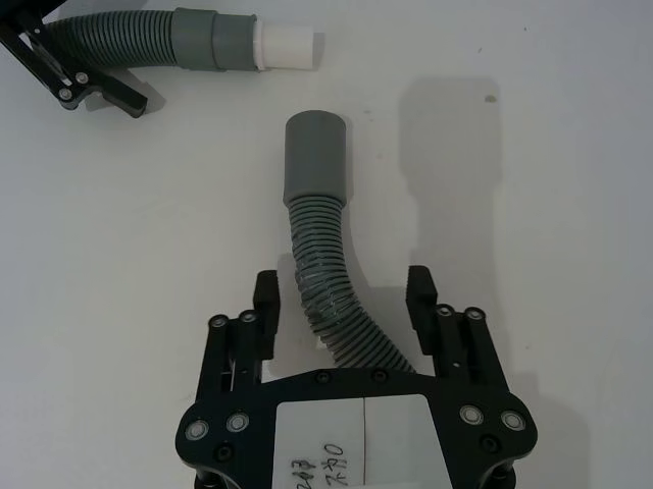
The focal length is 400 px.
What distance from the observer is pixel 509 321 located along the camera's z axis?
0.16 meters

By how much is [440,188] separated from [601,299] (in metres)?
0.08

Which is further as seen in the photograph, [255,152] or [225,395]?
[255,152]

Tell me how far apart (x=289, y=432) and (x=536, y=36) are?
0.20m

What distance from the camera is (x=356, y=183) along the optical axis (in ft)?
0.58

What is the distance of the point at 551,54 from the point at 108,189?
216 millimetres

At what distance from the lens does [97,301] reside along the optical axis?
0.596ft

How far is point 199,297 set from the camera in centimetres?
17.3

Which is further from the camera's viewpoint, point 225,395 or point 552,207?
point 552,207

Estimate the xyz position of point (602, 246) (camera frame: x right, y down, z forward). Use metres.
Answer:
(0.115, 0.001, 0.167)

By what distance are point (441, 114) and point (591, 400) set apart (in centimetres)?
13.4

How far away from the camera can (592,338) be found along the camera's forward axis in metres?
0.16

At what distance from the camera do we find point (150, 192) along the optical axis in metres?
0.18

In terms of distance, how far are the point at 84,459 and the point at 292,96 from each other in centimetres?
18.6

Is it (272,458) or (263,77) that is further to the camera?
(263,77)

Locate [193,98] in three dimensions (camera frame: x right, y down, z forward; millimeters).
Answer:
(-64, -70, 190)

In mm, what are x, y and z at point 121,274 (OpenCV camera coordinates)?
(-94, 14, 181)

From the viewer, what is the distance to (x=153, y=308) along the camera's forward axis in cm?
17.5

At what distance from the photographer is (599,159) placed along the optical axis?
172mm

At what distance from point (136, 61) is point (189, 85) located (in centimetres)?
2.5

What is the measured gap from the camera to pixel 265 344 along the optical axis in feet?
0.50
